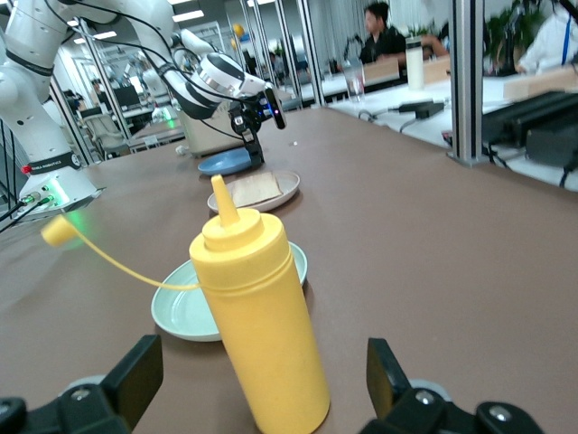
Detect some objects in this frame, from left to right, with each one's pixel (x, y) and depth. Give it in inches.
white plate: [184, 315]; 16.4 in
blue bowl: [236, 160]; 41.5 in
yellow squeeze bottle: [243, 261]; 7.5 in
bread slice: [256, 189]; 29.7 in
white plate: [288, 182]; 30.0 in
black power adapter: [409, 107]; 46.9 in
white bottle: [414, 50]; 60.4 in
black power adapter: [424, 111]; 42.4 in

